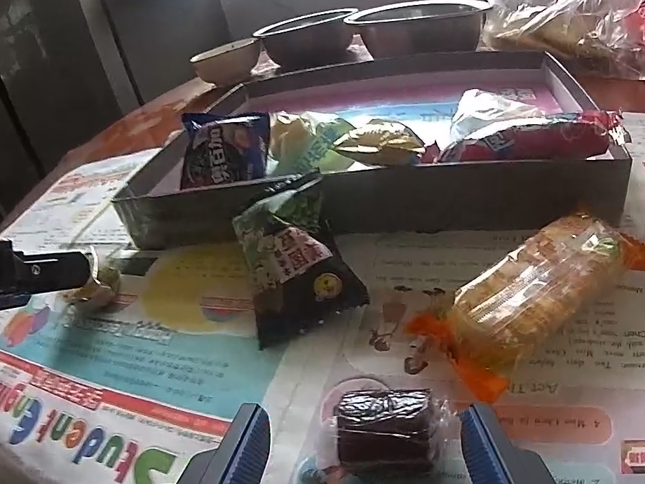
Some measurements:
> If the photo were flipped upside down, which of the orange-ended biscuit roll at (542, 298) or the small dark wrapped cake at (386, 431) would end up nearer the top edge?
The small dark wrapped cake.
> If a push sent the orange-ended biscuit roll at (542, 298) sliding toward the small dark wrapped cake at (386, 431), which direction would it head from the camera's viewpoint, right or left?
Left.
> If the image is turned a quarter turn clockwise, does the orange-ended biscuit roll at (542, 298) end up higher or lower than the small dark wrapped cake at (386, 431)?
Lower.
